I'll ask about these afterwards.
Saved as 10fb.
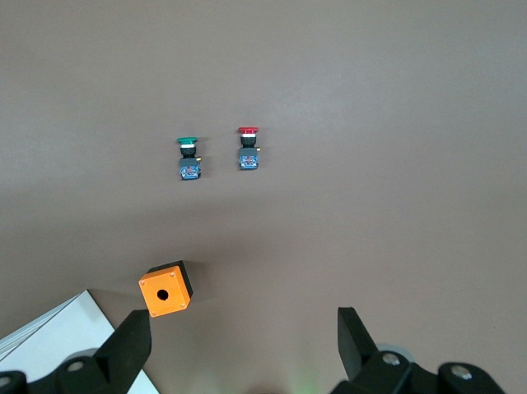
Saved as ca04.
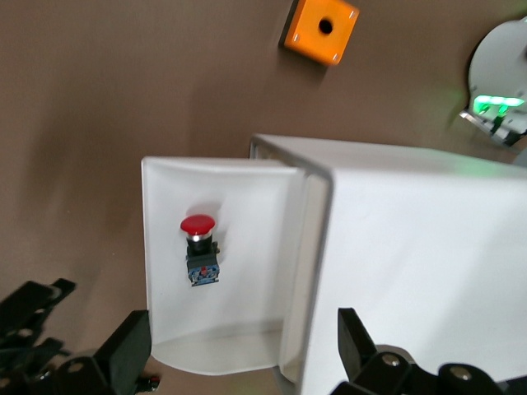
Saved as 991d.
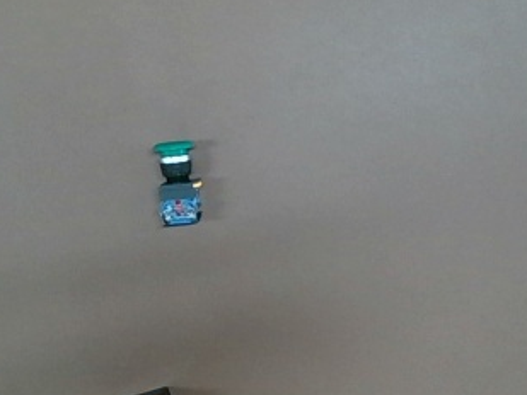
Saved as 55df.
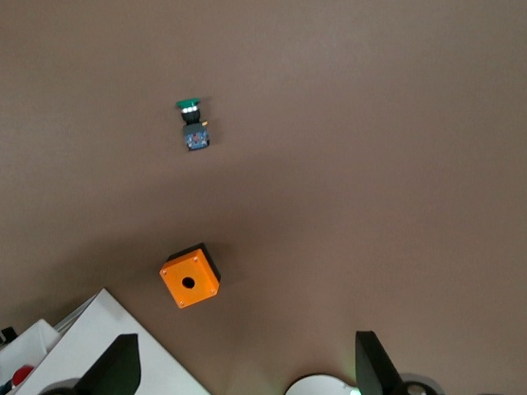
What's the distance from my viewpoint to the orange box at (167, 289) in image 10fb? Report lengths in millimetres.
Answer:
595
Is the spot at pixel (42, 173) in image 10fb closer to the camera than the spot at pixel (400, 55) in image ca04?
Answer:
No.
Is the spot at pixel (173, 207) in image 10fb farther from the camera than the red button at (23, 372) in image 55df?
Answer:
Yes.
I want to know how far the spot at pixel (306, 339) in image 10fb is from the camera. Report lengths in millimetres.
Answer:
681
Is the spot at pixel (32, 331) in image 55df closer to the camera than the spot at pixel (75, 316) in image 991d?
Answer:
Yes.
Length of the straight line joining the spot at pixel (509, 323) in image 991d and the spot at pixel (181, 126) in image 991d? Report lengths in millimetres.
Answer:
375
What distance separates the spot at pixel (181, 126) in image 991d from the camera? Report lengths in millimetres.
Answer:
644
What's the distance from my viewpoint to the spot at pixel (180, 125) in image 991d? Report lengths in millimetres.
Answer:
645
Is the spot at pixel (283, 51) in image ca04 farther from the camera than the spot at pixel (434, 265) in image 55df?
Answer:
No.
